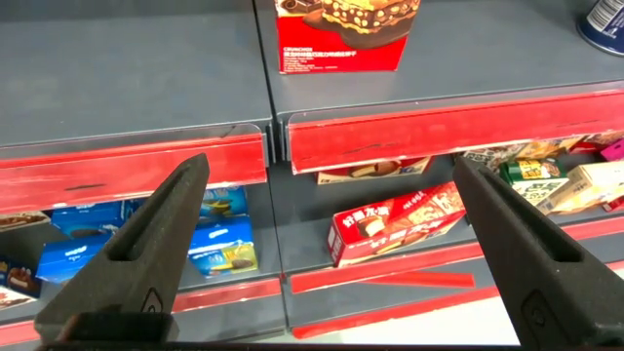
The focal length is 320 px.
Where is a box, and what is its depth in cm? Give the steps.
Position in the image: (341, 35)
Edges: (278, 36), (407, 36)
Size in pixels = 407 − 278 = 129 px
Actual size ≈ 9.7 cm
Depth = focal length × actual size ÷ size in pixels = 320 × 9.7 ÷ 129 = 24.1 cm
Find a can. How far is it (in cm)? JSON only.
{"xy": [601, 24], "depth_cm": 29.8}
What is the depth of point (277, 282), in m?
0.596
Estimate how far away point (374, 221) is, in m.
0.533
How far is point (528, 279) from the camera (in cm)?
8.2
